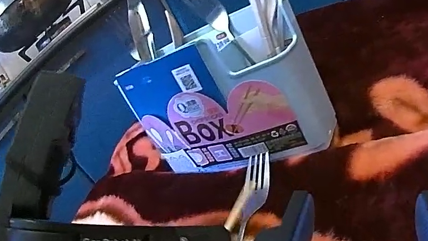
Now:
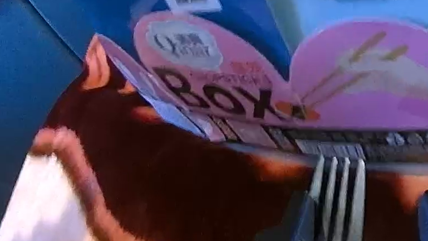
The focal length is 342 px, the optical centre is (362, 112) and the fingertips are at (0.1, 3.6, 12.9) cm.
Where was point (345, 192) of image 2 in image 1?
[260, 167]
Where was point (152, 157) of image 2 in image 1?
[167, 189]
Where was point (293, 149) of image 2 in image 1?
[238, 156]
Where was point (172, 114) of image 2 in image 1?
[181, 158]
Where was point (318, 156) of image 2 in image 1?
[249, 157]
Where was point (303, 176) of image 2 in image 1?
[244, 170]
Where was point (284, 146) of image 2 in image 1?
[234, 155]
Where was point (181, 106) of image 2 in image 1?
[187, 147]
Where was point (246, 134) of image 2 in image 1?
[217, 154]
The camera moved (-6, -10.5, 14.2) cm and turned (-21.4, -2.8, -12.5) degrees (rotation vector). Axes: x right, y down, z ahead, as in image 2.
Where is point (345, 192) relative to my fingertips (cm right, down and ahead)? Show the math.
Same point in image 1: (260, 167)
Lens distortion: small
Corrected for the turn = (260, 167) rotated by (21.4, 2.8, 12.5) degrees = (281, 17)
Parallax in y = 17 - 192 = -175 px
Pixels from centre = 17 - 112 = -95 px
Depth = (focal length · move down - pixels from centre · move ahead) / parallax = (342 · (-10.5) - (-95) · 14.2) / (-175) = (-3591 - (-1349)) / (-175) = -2242 / (-175) = 12.8 cm
Right of the camera = (x - centre x) · depth / focal length = (345 - 362) · 12.8 / 342 = -0.6 cm
Down from the camera = (y - centre y) · depth / focal length = (192 - 112) · 12.8 / 342 = 3.0 cm
From the fingertips = (right, down, depth) - fingertips = (-0.6, 3.0, 12.8) - (0.1, 3.6, 12.9) = (-0.7, -0.6, -0.1) cm
Between the fingers? yes
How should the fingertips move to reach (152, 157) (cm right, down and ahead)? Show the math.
Same point in image 1: (167, 189)
Lens distortion: large, but it mostly cancels out here
Corrected for the turn = (167, 189) rotated by (21.4, 2.8, 12.5) degrees = (189, 19)
Parallax in y = 19 - 157 = -138 px
Pixels from centre = 19 - 112 = -93 px
Depth = (focal length · move down - pixels from centre · move ahead) / parallax = (342 · (-10.5) - (-93) · 14.2) / (-138) = (-3591 - (-1320.6)) / (-138) = -2270.4 / (-138) = 16.5 cm
Right of the camera ≈ -11.9 cm
Down from the camera ≈ 2.5 cm
From the fingertips = (right, down, depth) - fingertips = (-11.9, 2.5, 16.5) - (0.1, 3.6, 12.9) = (-12.0, -1.1, 3.6) cm
Between the fingers? no
